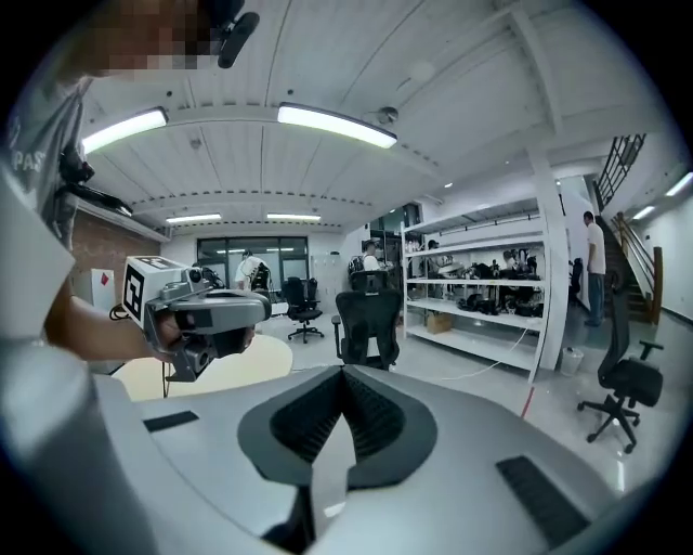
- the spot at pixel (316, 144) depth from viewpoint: 6.0 ft
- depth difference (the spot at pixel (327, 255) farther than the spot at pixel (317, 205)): 5.4 ft
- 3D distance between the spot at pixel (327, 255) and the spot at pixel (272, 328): 9.2 ft
